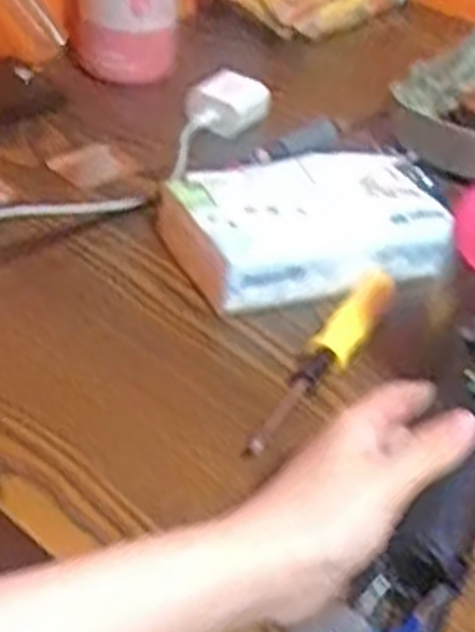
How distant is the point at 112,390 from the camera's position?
549 millimetres

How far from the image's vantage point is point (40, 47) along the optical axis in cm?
67.1

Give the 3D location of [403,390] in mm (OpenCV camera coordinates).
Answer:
(70, 32, 433)

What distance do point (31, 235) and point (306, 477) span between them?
0.249 m

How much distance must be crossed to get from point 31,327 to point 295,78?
369 millimetres

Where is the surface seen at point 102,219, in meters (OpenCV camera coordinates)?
(-0.078, -0.055, 0.578)

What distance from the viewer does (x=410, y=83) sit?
696mm

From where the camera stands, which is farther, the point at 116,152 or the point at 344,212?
the point at 116,152

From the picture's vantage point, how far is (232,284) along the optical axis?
51.6 centimetres

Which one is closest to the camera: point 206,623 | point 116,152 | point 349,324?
point 206,623

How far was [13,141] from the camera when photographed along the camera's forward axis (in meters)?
0.656

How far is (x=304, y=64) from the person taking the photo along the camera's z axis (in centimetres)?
82.2

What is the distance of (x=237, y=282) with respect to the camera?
0.516 m

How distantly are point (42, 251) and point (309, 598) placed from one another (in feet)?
0.892

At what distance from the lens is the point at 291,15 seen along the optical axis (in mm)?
758

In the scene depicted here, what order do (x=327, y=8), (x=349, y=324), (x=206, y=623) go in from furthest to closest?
(x=327, y=8)
(x=349, y=324)
(x=206, y=623)

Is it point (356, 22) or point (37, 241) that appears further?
point (356, 22)

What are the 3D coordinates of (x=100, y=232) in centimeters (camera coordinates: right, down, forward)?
(-7.9, -4.8, 57.5)

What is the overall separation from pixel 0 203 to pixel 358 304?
20.9 cm

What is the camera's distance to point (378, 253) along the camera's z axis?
55.2 centimetres

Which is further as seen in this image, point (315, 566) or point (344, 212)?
point (344, 212)

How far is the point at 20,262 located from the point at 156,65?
0.222 metres

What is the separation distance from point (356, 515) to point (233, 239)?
0.192 m
